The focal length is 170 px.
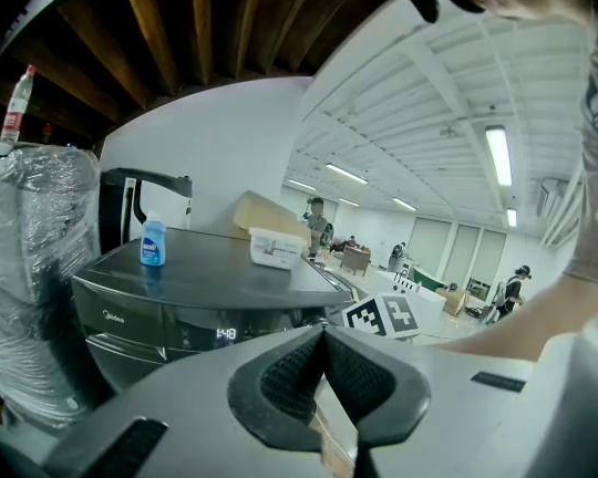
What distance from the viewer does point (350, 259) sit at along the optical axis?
463.1cm

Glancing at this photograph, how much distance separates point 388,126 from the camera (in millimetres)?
1935

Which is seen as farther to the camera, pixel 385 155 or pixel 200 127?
pixel 385 155

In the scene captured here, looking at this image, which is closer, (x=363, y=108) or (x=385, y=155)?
(x=363, y=108)

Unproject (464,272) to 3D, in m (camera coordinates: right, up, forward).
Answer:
(4.806, -0.959, 3.454)

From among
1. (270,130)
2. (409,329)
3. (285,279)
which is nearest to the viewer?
(409,329)

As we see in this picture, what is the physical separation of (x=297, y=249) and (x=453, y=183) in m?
3.90

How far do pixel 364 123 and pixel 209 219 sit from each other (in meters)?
2.43

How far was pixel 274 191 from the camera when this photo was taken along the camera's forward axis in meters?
1.82

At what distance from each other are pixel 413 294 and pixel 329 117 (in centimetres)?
322.6

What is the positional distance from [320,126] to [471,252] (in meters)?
5.24

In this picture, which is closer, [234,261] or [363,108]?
[234,261]

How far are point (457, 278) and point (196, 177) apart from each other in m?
6.23

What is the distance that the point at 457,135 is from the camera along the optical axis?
41.08 inches

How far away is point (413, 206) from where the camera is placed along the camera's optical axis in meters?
4.33

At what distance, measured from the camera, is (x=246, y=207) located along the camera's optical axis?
1.05 m

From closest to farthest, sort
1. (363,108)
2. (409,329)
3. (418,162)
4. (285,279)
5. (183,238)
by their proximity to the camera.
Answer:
(409,329), (285,279), (183,238), (363,108), (418,162)

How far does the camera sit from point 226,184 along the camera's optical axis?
57.98 inches

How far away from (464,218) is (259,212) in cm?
579.0

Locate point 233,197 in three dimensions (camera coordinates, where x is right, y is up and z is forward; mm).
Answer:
(-629, 395, 1539)

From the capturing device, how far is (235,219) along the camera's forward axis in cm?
95.3

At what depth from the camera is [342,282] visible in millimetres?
1387

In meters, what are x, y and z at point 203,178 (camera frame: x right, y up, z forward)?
(-0.852, 0.534, 1.359)
